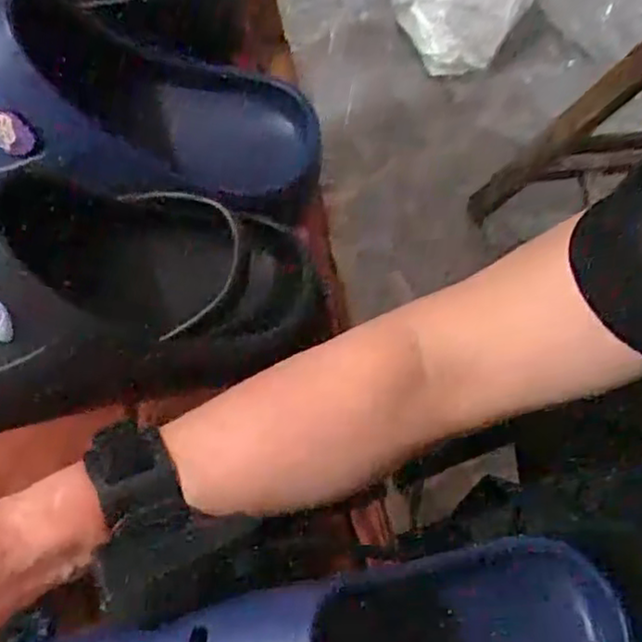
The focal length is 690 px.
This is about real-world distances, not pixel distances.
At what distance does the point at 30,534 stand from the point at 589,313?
0.26 metres

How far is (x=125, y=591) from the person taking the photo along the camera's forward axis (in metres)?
0.28

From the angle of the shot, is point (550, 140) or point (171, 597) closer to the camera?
point (171, 597)

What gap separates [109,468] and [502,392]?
184 millimetres

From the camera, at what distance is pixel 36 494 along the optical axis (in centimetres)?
29.2

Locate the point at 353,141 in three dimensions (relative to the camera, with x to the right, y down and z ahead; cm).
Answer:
(5.5, -31.7, 125.3)

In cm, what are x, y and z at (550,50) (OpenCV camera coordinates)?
(37.3, -44.1, 119.8)

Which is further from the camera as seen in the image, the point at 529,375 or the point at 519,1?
the point at 519,1

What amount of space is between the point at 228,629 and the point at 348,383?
0.402 ft

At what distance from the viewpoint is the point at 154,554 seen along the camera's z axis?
289mm

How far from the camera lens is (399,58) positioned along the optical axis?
1206 millimetres

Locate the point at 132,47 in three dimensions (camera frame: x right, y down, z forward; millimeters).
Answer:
(-98, -141, 358)

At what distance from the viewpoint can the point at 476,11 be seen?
120.2cm

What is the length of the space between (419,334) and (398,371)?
0.86 inches

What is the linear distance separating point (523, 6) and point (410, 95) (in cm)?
24.4

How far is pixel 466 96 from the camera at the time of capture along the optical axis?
4.087ft

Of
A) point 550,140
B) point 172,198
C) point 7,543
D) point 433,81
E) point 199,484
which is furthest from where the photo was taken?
point 433,81

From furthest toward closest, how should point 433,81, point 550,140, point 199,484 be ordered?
1. point 433,81
2. point 550,140
3. point 199,484

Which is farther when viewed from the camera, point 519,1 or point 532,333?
point 519,1

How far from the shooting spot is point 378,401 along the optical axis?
0.32 metres

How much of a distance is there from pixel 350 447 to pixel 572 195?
849 mm

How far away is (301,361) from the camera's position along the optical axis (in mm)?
341

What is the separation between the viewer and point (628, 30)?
1.18 metres
